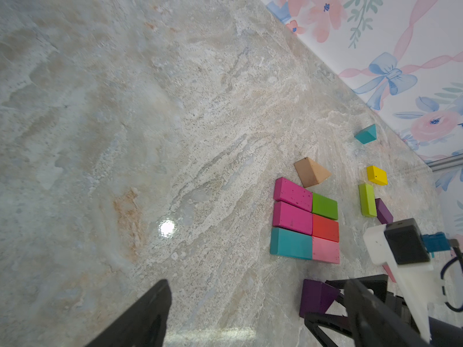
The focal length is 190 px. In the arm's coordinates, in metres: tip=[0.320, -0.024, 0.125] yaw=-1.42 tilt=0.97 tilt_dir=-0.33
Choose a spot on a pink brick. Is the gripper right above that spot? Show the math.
Pink brick: pixel (290, 193)
Spot straight below the gripper: (191, 270)
Error right in the picture: about 0.118 m
Error up in the picture: about 0.084 m
Picture right, in the arm's axes = (cos(yaw), sin(yaw)) = (cos(-1.42), sin(-1.42)) = (0.150, -0.989)
Picture up, in the arm's axes = (-sin(yaw), cos(yaw)) = (0.989, 0.150)
Move = error right * picture right + error up * picture up = 0.118 * (0.150, -0.989) + 0.084 * (0.989, 0.150) = (0.101, -0.104) m
New position = tip + move = (0.320, -0.024) + (0.101, -0.104) = (0.421, -0.128) m
Length of the move = sqrt(0.101^2 + (-0.104)^2) = 0.145 m
Lined up (within 0.02 m)? 0.145 >= 0.02, so no
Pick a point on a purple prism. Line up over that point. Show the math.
Purple prism: pixel (319, 294)
Spot straight below the gripper: (191, 270)
Error right in the picture: about 0.150 m
Error up in the picture: about -0.031 m
Picture right, in the arm's axes = (cos(yaw), sin(yaw)) = (cos(-1.42), sin(-1.42)) = (0.150, -0.989)
Picture up, in the arm's axes = (-sin(yaw), cos(yaw)) = (0.989, 0.150)
Move = error right * picture right + error up * picture up = 0.150 * (0.150, -0.989) + (-0.031) * (0.989, 0.150) = (-0.008, -0.153) m
New position = tip + move = (0.320, -0.024) + (-0.008, -0.153) = (0.312, -0.177) m
Length of the move = sqrt((-0.008)^2 + (-0.153)^2) = 0.153 m
Already lined up (within 0.02 m)? 0.153 >= 0.02, so no
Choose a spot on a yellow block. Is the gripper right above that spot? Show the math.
Yellow block: pixel (376, 174)
Spot straight below the gripper: (191, 270)
Error right in the picture: about 0.378 m
Error up in the picture: about 0.165 m
Picture right, in the arm's axes = (cos(yaw), sin(yaw)) = (cos(-1.42), sin(-1.42)) = (0.150, -0.989)
Picture up, in the arm's axes = (-sin(yaw), cos(yaw)) = (0.989, 0.150)
Move = error right * picture right + error up * picture up = 0.378 * (0.150, -0.989) + 0.165 * (0.989, 0.150) = (0.220, -0.349) m
New position = tip + move = (0.320, -0.024) + (0.220, -0.349) = (0.540, -0.373) m
Length of the move = sqrt(0.220^2 + (-0.349)^2) = 0.413 m
Lined up (within 0.02 m)? 0.413 >= 0.02, so no
